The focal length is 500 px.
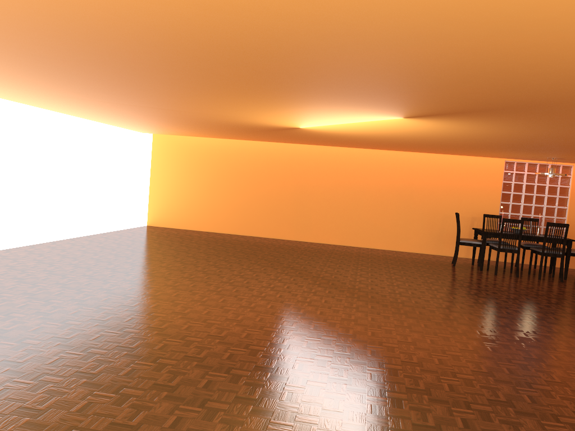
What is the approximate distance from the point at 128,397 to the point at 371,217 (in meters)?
6.91

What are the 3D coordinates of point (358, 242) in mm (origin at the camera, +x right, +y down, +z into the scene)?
(1266, 485, 8874)

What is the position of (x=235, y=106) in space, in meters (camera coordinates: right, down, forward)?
(-0.49, -1.02, 4.66)

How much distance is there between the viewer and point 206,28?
7.37 ft

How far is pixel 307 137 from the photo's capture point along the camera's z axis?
7.21 metres

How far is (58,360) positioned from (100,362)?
225 mm

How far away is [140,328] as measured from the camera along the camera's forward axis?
334 centimetres

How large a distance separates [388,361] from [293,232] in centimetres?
601

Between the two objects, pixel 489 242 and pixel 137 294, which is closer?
pixel 137 294

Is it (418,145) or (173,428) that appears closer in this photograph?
(173,428)

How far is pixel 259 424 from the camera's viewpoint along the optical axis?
216 cm

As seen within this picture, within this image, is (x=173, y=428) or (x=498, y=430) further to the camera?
(x=498, y=430)

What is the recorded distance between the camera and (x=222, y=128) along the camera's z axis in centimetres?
692

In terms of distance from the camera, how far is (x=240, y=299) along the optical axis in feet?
14.2

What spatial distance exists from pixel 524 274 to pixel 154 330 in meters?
5.82

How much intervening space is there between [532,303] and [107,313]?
4205 mm

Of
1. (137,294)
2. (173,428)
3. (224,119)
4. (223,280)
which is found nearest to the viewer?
(173,428)

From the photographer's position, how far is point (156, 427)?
6.78 feet

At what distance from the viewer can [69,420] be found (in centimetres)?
206

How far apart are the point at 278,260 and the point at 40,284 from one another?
312cm

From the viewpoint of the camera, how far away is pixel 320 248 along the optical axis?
8.28 meters

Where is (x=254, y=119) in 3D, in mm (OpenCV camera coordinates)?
(-369, -1065, 5507)

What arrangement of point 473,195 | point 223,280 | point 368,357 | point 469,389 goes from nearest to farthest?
point 469,389
point 368,357
point 223,280
point 473,195
